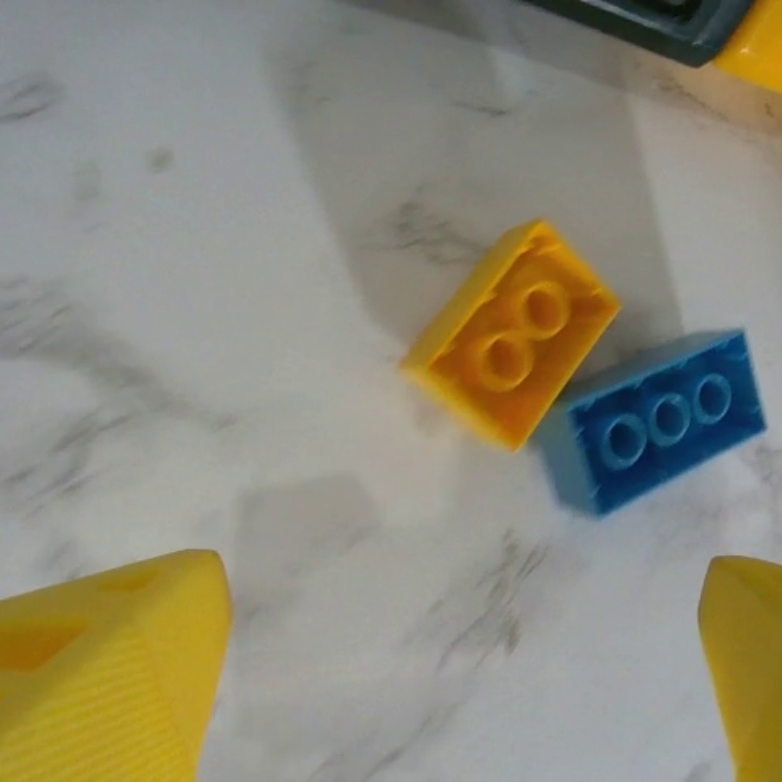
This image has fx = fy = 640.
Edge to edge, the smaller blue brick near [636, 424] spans 34 millimeters.
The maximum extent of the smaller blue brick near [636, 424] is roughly 65 millimeters.
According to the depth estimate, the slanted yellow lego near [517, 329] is 155 millimeters from the camera.
